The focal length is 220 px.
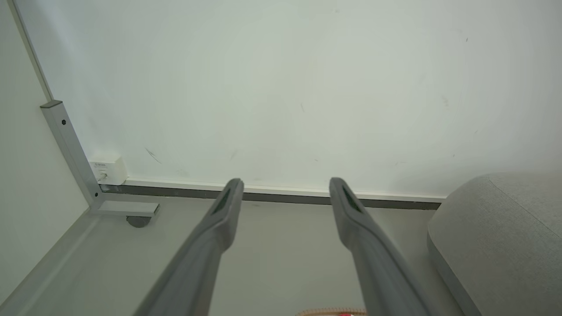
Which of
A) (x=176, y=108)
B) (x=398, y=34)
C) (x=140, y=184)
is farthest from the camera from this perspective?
(x=140, y=184)

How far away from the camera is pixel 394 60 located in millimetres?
569

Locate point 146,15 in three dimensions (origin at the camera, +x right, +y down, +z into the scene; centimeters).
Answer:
(-32.5, -36.4, 49.8)

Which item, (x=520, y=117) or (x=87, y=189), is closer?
(x=87, y=189)

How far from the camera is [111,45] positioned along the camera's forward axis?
0.529 metres

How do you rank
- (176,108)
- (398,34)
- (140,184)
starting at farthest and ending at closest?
(140,184) > (176,108) > (398,34)

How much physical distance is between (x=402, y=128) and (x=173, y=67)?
69.8 cm

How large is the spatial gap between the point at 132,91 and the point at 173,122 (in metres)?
0.133

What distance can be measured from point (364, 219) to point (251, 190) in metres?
0.725

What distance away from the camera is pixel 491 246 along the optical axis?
1.439 ft

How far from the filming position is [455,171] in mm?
782

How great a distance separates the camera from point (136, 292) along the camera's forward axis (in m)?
0.509

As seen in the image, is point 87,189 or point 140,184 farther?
point 140,184

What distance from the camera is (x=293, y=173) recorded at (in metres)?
0.765

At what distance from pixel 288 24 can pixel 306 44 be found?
65mm

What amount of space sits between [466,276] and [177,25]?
0.924m

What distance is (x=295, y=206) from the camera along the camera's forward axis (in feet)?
2.694

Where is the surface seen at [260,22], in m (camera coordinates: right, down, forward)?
(-0.052, -0.351, 0.517)

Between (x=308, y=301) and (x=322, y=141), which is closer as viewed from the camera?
(x=308, y=301)

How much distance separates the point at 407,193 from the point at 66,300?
1085 mm

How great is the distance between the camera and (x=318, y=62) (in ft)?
1.867

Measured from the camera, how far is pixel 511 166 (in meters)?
0.768

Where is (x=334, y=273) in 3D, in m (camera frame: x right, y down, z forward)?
(0.152, 0.305, 0.607)
